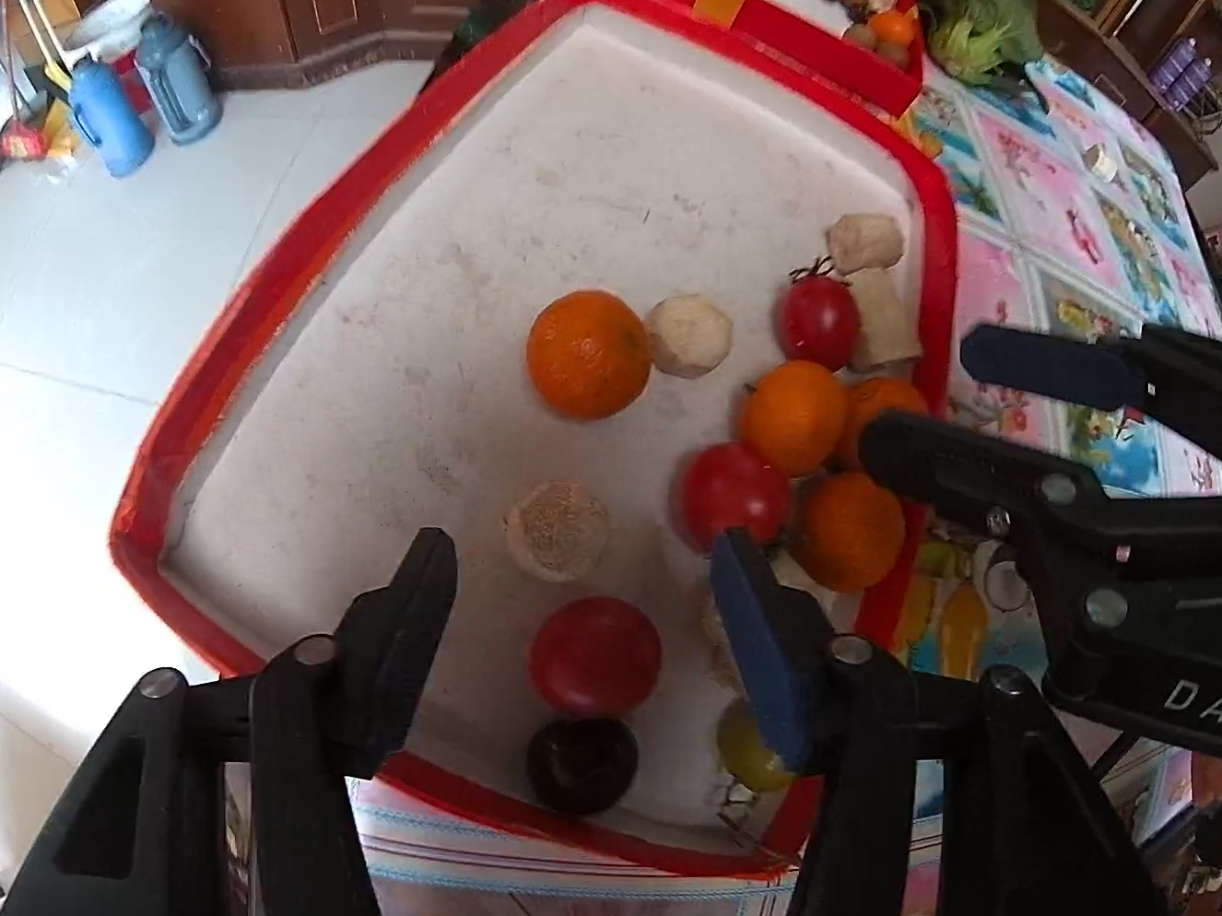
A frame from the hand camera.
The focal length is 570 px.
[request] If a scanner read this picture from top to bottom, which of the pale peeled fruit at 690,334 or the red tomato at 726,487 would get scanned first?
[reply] the pale peeled fruit
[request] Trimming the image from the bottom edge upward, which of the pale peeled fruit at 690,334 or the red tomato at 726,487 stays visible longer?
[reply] the pale peeled fruit
